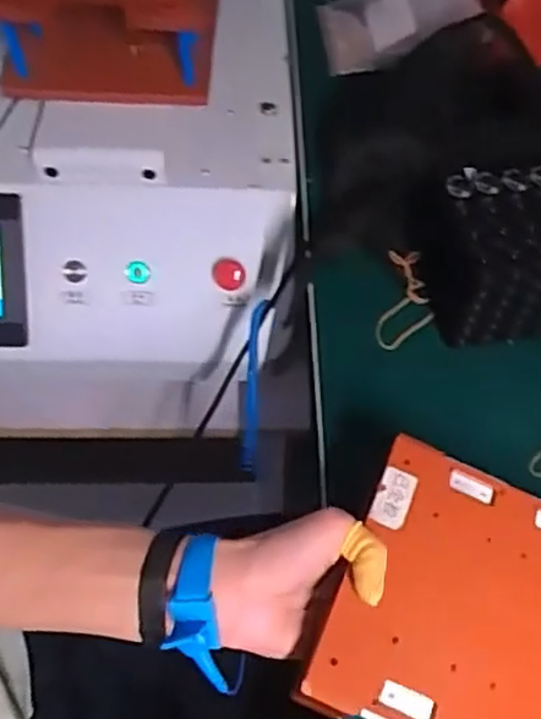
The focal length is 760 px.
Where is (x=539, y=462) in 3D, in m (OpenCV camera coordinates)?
(0.201, 0.077, 0.555)

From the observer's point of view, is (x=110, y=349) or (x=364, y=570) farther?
(x=110, y=349)

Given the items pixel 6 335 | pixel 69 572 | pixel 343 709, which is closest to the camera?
pixel 343 709

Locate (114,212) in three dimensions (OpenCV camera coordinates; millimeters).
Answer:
(-145, -139, 723)

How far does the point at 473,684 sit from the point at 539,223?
33.6 centimetres

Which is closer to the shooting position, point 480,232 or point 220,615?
point 220,615

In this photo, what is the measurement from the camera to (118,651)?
1.788 feet

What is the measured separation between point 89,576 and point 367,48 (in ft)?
1.99

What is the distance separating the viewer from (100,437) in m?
0.82

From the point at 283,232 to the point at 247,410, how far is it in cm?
19.3

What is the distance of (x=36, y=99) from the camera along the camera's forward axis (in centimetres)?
72.3

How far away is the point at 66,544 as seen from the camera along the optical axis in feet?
1.51

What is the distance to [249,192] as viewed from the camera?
0.72 meters

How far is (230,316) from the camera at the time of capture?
0.75 m

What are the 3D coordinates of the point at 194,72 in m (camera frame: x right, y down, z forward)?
(-0.071, -0.270, 0.715)

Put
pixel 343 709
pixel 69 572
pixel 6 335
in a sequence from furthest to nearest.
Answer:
pixel 6 335 → pixel 69 572 → pixel 343 709

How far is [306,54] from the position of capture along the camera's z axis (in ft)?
2.66

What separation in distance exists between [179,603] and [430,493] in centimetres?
16.5

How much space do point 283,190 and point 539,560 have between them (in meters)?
0.41

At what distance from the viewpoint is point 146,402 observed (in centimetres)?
79.4

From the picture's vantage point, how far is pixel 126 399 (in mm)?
790

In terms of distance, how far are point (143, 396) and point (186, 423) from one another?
54 millimetres

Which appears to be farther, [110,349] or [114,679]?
[110,349]
